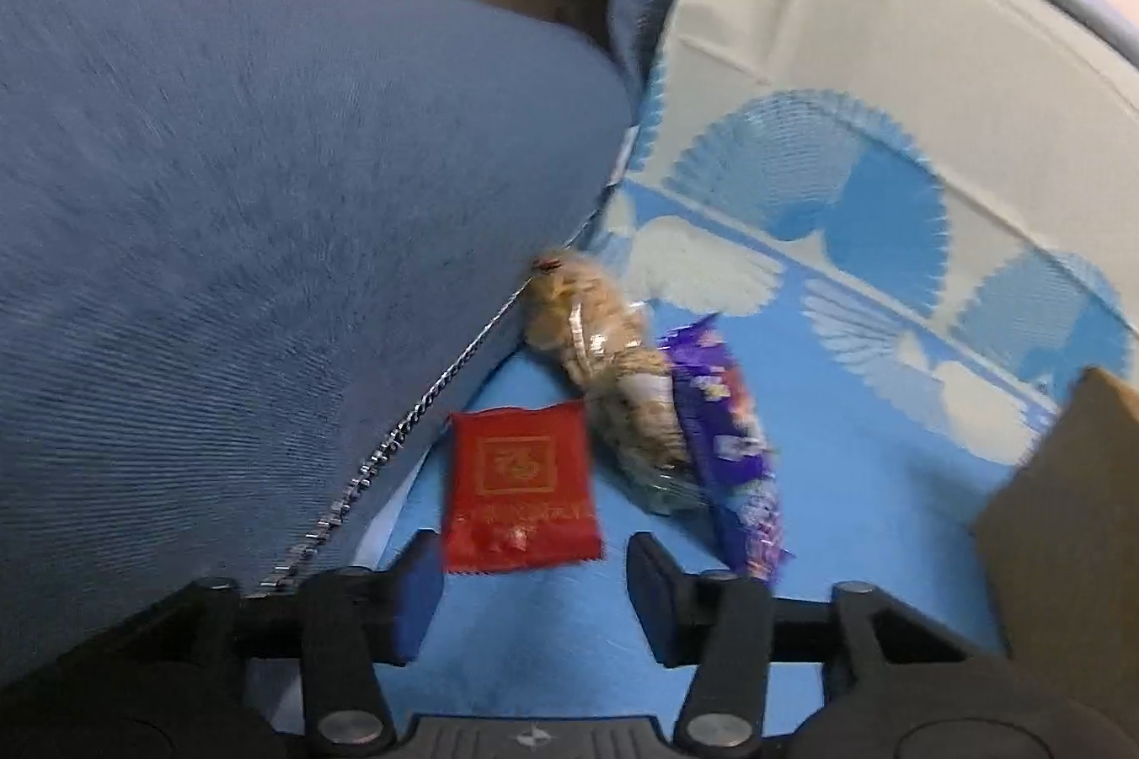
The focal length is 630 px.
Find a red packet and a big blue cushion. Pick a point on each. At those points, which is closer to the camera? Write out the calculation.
Red packet: pixel (522, 485), depth ≈ 22.2 cm
Big blue cushion: pixel (177, 253), depth ≈ 7.6 cm
Comparison: 7.6 < 22.2
Closer: big blue cushion
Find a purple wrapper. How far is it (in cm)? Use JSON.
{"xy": [729, 439], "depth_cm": 21.6}
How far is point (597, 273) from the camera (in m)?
0.321
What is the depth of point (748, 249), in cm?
52.1
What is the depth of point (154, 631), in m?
0.074
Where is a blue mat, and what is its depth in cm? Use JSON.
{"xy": [851, 506], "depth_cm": 30.1}
